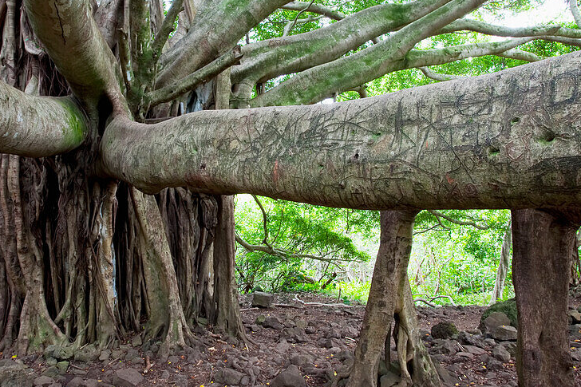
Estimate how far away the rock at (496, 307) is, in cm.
406.2
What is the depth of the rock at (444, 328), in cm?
369.5
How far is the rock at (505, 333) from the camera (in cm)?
362.7
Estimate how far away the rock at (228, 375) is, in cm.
302.0
